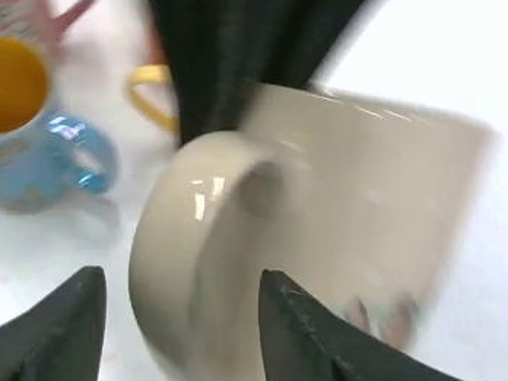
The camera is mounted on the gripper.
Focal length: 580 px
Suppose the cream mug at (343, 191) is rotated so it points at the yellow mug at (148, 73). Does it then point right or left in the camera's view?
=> left
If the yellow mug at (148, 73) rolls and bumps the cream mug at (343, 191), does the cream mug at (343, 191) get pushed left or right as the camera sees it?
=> right
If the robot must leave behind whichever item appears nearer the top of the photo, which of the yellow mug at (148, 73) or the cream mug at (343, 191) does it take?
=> the cream mug
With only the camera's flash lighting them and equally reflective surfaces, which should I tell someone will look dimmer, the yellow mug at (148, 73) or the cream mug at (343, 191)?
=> the yellow mug
